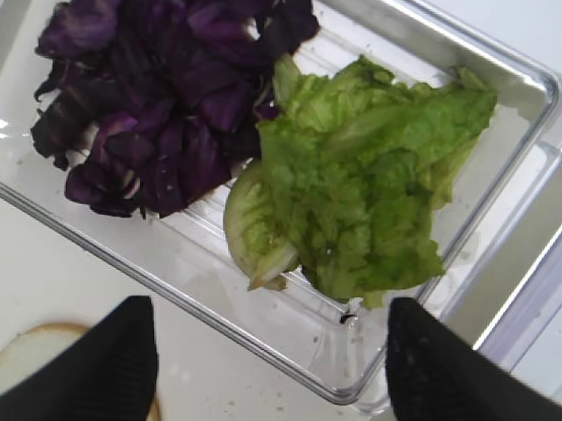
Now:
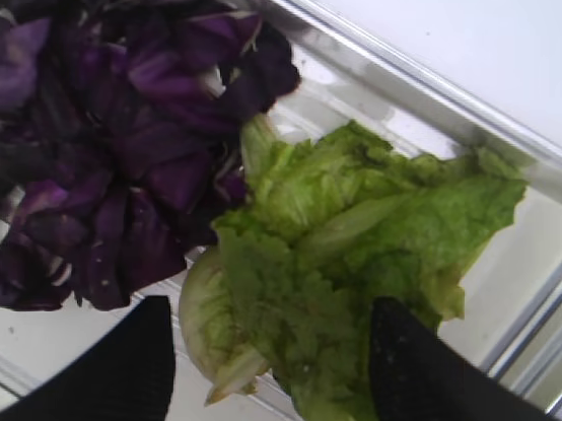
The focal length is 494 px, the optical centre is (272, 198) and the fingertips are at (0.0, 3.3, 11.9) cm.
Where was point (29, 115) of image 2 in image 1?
[109, 56]
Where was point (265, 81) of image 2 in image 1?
[291, 28]
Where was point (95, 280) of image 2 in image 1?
[162, 187]
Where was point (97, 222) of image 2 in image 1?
[161, 143]
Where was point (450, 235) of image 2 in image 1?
[440, 137]
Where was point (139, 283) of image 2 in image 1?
[195, 192]
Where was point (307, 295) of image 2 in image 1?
[328, 184]
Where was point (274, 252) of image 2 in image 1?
[303, 147]
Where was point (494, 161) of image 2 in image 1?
[472, 79]
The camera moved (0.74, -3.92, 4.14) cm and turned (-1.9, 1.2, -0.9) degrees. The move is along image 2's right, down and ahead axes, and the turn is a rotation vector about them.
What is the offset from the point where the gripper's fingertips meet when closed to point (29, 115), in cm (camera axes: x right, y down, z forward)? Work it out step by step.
In image 1: (109, 56)
Lens distortion: small
Without the rotation = (109, 56) rotated by (1.9, -1.2, 0.9) degrees = (98, 34)
Parallax in y = 34 - 115 = -81 px
Pixels from centre = 34 - 198 = -164 px
Depth = (focal length · move down - pixels from centre · move ahead) / parallax = (494 · (-3.92) - (-164) · 4.14) / (-81) = (-1936.48 - (-678.96)) / (-81) = -1257.52 / (-81) = 15.5 cm
Right of the camera = (x - centre x) · depth / focal length = (29 - 272) · 15.5 / 494 = -7.6 cm
Down from the camera = (y - centre y) · depth / focal length = (115 - 198) · 15.5 / 494 = -2.6 cm
Offset = (right, down, depth) - fingertips = (-7.6, -2.6, 15.5) - (0.0, 3.3, 11.9) = (-7.6, -5.9, 3.6) cm
Between the fingers? no
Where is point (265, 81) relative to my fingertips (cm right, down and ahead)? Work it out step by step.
In image 1: (291, 28)
Lens distortion: small
Without the rotation = (291, 28) rotated by (1.9, -1.2, 0.9) degrees = (284, 10)
Parallax in y = 10 - 81 = -71 px
Pixels from centre = 10 - 198 = -188 px
Depth = (focal length · move down - pixels from centre · move ahead) / parallax = (494 · (-3.92) - (-188) · 4.14) / (-71) = (-1936.48 - (-778.32)) / (-71) = -1158.16 / (-71) = 16.3 cm
Right of the camera = (x - centre x) · depth / focal length = (265 - 272) · 16.3 / 494 = -0.2 cm
Down from the camera = (y - centre y) · depth / focal length = (81 - 198) · 16.3 / 494 = -3.9 cm
Offset = (right, down, depth) - fingertips = (-0.2, -3.9, 16.3) - (0.0, 3.3, 11.9) = (-0.2, -7.2, 4.4) cm
Between the fingers? no
